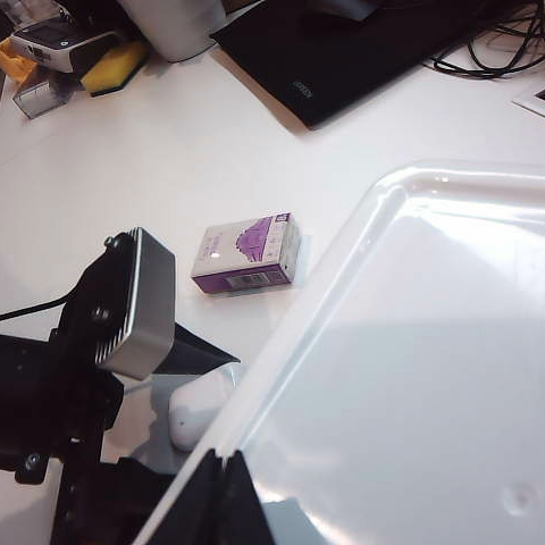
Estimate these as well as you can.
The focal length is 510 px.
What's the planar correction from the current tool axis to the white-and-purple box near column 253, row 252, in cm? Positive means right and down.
-1.2, 10.5
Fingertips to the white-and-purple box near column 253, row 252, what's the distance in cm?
28.8
